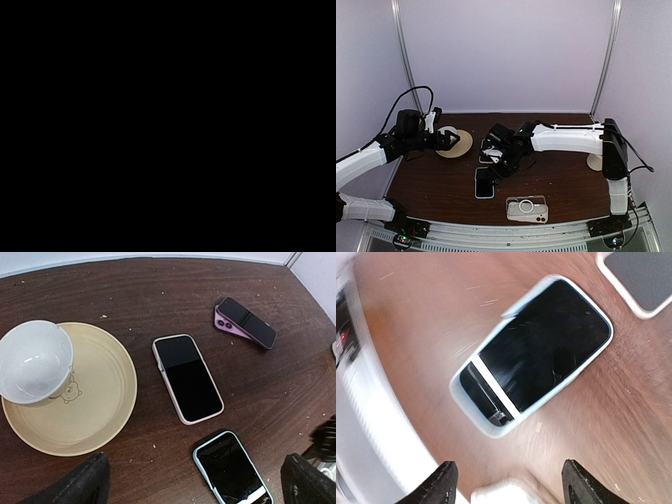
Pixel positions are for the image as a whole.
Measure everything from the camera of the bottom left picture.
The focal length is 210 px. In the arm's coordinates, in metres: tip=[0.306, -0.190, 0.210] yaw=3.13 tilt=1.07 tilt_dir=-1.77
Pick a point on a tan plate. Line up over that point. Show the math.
Tan plate: at (105, 408)
Where the gripper would land: (146, 479)
Error right in the image ≈ -0.067 m
Error up in the image ≈ 0.089 m
Image right, in the arm's axes = (cos(yaw), sin(yaw)) = (cos(3.13), sin(3.13)) = (-1.000, 0.012)
Image up, in the arm's axes = (-sin(yaw), cos(yaw)) = (-0.012, -1.000)
Move = error right * image right + error up * image up = -0.067 * (-1.000, 0.012) + 0.089 * (-0.012, -1.000) = (0.066, -0.090) m
Target = tip + move = (0.306, -0.190) + (0.066, -0.090) = (0.372, -0.280) m
Distance to move = sqrt(0.066^2 + (-0.090)^2) = 0.112 m
Lined up before moving (within 0.02 m)? 0.112 >= 0.02, so no
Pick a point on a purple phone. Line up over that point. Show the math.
Purple phone: at (246, 322)
Where the gripper would land: (146, 479)
Error right in the image ≈ 0.174 m
Error up in the image ≈ 0.314 m
Image right, in the arm's axes = (cos(yaw), sin(yaw)) = (cos(3.13), sin(3.13)) = (-1.000, 0.012)
Image up, in the arm's axes = (-sin(yaw), cos(yaw)) = (-0.012, -1.000)
Move = error right * image right + error up * image up = 0.174 * (-1.000, 0.012) + 0.314 * (-0.012, -1.000) = (-0.178, -0.312) m
Target = tip + move = (0.306, -0.190) + (-0.178, -0.312) = (0.128, -0.502) m
Distance to move = sqrt((-0.178)^2 + (-0.312)^2) = 0.359 m
Lined up before moving (within 0.02 m)? 0.359 >= 0.02, so no
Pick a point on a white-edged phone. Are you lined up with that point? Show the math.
White-edged phone: at (187, 378)
Where the gripper would land: (146, 479)
Error right in the image ≈ 0.048 m
Error up in the image ≈ 0.158 m
Image right, in the arm's axes = (cos(yaw), sin(yaw)) = (cos(3.13), sin(3.13)) = (-1.000, 0.012)
Image up, in the arm's axes = (-sin(yaw), cos(yaw)) = (-0.012, -1.000)
Move = error right * image right + error up * image up = 0.048 * (-1.000, 0.012) + 0.158 * (-0.012, -1.000) = (-0.050, -0.157) m
Target = tip + move = (0.306, -0.190) + (-0.050, -0.157) = (0.256, -0.347) m
Distance to move = sqrt((-0.050)^2 + (-0.157)^2) = 0.165 m
Lined up (within 0.02 m)? 0.165 >= 0.02, so no
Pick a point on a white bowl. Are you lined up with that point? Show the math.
White bowl: at (30, 361)
Where the gripper would land: (146, 479)
Error right in the image ≈ -0.188 m
Error up in the image ≈ 0.124 m
Image right, in the arm's axes = (cos(yaw), sin(yaw)) = (cos(3.13), sin(3.13)) = (-1.000, 0.012)
Image up, in the arm's axes = (-sin(yaw), cos(yaw)) = (-0.012, -1.000)
Move = error right * image right + error up * image up = -0.188 * (-1.000, 0.012) + 0.124 * (-0.012, -1.000) = (0.187, -0.126) m
Target = tip + move = (0.306, -0.190) + (0.187, -0.126) = (0.493, -0.316) m
Distance to move = sqrt(0.187^2 + (-0.126)^2) = 0.225 m
Lined up (within 0.02 m)? 0.225 >= 0.02, so no
